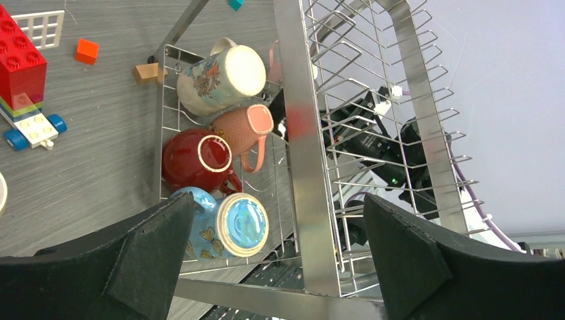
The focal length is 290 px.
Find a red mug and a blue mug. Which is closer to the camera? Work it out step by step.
Red mug: at (198, 160), depth ~ 39.7 cm
Blue mug: at (230, 225), depth ~ 36.0 cm
Comparison: 36.0 < 39.7
Answer: blue mug
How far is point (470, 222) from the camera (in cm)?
43.3
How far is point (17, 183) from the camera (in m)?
0.362
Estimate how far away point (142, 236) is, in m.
0.095
